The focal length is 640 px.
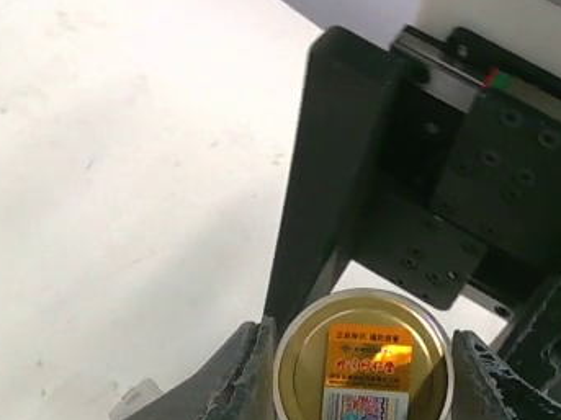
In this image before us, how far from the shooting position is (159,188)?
450mm

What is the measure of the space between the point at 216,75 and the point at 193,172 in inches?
4.25

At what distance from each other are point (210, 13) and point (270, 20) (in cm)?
5.8

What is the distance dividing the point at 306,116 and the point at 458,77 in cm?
3.9

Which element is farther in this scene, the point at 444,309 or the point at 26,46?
the point at 26,46

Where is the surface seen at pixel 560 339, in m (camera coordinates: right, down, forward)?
(0.070, 0.032, 0.152)

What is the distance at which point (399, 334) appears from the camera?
0.446ft

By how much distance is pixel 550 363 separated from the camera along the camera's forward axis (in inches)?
6.06

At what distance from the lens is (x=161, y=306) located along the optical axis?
1.297 ft

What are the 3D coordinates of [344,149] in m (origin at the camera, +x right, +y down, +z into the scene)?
(0.016, -0.015, 0.162)

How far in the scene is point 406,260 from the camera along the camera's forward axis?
20.7 centimetres

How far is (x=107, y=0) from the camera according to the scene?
54.8 centimetres

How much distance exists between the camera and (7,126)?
1.447 ft

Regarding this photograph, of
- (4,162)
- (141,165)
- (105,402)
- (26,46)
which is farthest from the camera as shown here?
(26,46)

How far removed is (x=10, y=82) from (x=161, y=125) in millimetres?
99

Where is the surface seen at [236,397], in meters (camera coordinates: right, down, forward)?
(-0.007, 0.029, 0.098)

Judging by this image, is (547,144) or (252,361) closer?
(252,361)

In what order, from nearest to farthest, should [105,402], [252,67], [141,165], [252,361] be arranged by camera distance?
[252,361] → [105,402] → [141,165] → [252,67]

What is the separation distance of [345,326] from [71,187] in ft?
1.070

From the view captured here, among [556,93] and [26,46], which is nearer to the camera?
[556,93]

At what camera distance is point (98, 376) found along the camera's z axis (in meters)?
0.357

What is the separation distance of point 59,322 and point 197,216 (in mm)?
116

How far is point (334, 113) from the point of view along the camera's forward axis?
0.159m
